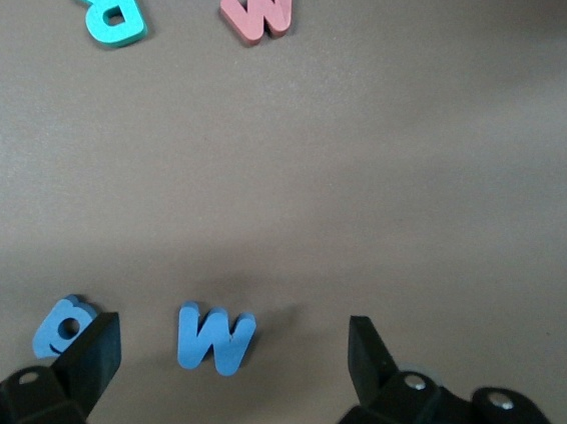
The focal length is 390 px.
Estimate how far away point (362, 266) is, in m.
0.202
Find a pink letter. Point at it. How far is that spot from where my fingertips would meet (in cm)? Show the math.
Where the fingertips would meet: pixel (235, 334), depth ~ 16.4 cm
Pink letter: pixel (248, 23), depth ~ 18.4 cm
Ahead = object depth - fingertip depth = 18.4 - 16.4 = 2.0 cm
Right of the fingertips ~ 0.5 cm
Down from the fingertips ~ -14.1 cm
Distance = sqrt(ahead**2 + right**2 + down**2) = sqrt(2.0**2 + 0.5**2 + (-14.1)**2) = 14.2 cm
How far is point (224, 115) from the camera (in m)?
0.193
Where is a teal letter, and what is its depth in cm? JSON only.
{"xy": [108, 1], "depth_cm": 17.9}
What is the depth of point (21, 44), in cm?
18.4
